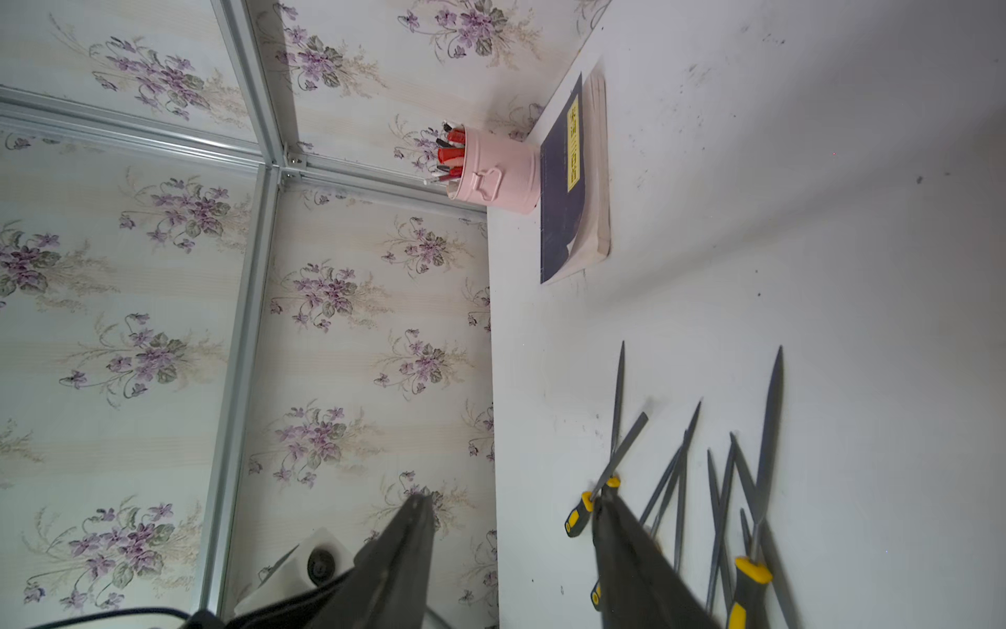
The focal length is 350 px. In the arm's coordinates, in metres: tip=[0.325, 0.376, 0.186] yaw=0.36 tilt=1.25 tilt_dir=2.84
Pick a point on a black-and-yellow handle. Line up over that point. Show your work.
Black-and-yellow handle: pixel (752, 575)
Going straight down, the gripper lands at: (868, 458)
Offset right in the picture ≈ -0.054 m
Offset up in the picture ≈ -0.069 m
Picture right, in the arm's axes = (cos(yaw), sin(yaw)) = (cos(0.36), sin(0.36)) = (0.936, 0.352)
Picture up, in the arm's axes = (-sin(yaw), cos(yaw)) = (-0.352, 0.936)
Move = offset right × picture right + offset up × picture up = -0.054 × (0.936, 0.352) + (-0.069) × (-0.352, 0.936) = (-0.026, -0.084) m
Goal = tip + move = (0.325, 0.376) + (-0.026, -0.084) = (0.299, 0.292) m
Distance to move = √((-0.026)² + (-0.084)²) = 0.088 m
Lined up before the move (within 0.02 m)? 0.088 ≥ 0.02, so no
